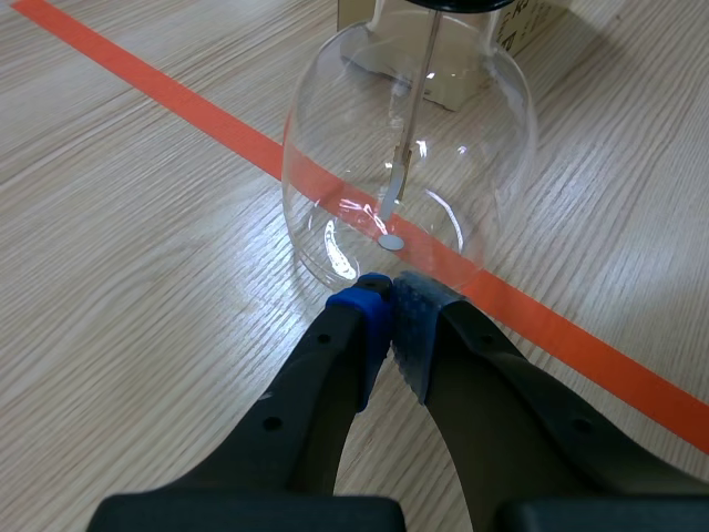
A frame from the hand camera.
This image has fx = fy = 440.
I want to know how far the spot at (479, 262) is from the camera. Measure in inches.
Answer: 8.1 inches
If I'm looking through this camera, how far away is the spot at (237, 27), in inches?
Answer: 11.7 inches
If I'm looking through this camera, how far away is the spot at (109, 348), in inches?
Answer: 6.8 inches
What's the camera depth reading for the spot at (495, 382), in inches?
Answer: 3.2 inches
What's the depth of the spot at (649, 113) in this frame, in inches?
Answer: 10.9 inches
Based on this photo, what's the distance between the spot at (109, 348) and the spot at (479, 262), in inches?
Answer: 6.4 inches
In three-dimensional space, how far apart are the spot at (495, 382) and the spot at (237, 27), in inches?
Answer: 12.1 inches
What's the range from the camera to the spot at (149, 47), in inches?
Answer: 11.0 inches
